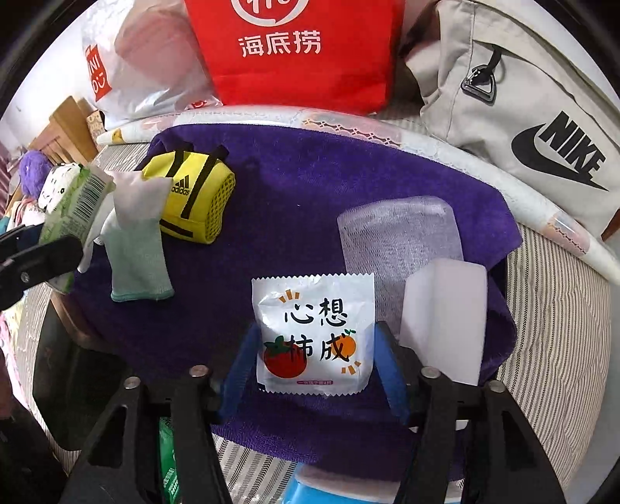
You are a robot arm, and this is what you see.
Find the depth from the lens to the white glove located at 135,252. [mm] approximately 138 millimeters
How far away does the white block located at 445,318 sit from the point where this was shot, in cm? approximately 8.8 centimeters
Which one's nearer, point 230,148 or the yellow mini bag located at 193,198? the yellow mini bag located at 193,198
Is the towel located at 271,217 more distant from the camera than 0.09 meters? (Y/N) Y
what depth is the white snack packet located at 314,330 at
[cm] approximately 11.3 centimeters
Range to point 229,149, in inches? approximately 7.6 inches
